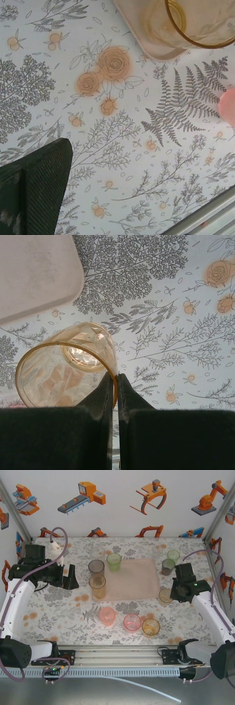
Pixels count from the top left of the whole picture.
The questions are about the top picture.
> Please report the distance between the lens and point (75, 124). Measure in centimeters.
The camera is 35.4 cm from point (75, 124).
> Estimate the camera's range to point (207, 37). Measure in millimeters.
It's roughly 262 mm from the lens.
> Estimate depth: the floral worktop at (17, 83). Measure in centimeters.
That's 33.5 cm.
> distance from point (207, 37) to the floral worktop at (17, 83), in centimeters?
They're about 22.7 cm apart.
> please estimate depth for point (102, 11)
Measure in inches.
Point (102, 11) sits about 13.1 in away.
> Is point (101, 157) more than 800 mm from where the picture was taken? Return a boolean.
false
